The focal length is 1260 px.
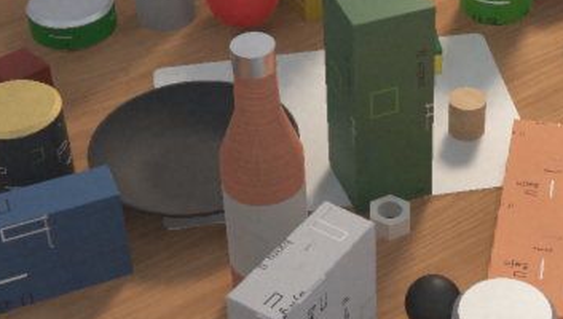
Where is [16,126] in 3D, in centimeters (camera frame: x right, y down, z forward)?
(-20.1, -2.5, 97.8)

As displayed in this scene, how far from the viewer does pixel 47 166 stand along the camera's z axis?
100.3 cm

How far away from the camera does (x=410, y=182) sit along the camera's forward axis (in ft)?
3.398

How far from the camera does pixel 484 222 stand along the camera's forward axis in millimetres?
1025

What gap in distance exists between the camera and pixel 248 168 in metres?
0.868

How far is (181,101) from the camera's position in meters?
1.135

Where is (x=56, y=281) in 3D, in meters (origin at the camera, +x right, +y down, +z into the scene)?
(-0.170, 0.092, 0.981)

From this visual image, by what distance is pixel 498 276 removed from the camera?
0.934 metres

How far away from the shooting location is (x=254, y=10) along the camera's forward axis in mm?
1225

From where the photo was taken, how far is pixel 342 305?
0.783m

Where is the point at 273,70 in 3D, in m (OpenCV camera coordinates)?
(-0.005, -0.059, 0.837)

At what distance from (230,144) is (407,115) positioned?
0.590 feet

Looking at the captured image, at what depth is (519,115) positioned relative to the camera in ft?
3.706
